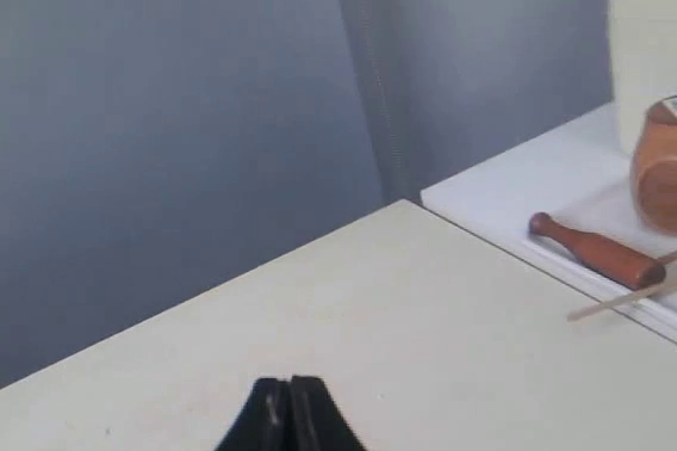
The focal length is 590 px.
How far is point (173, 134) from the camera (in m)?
0.920
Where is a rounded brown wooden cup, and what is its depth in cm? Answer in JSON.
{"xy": [654, 161], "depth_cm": 51.3}
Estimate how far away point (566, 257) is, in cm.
56.4
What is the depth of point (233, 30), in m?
0.905
